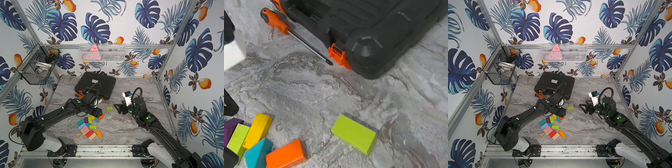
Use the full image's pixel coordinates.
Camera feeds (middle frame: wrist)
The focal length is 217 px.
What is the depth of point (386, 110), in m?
0.333
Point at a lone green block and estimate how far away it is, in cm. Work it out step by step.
Position in the image: (353, 134)
Opposite edges: (336, 121), (374, 144)
Span in the image = sqrt((374 - 336)**2 + (144 - 121)**2) = 44 px
Real span ~ 6.2 cm
Distance = focal length * real span / span in the image = 217 * 6.2 / 44 = 30.6 cm
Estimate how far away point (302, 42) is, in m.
0.479
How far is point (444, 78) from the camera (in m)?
0.330
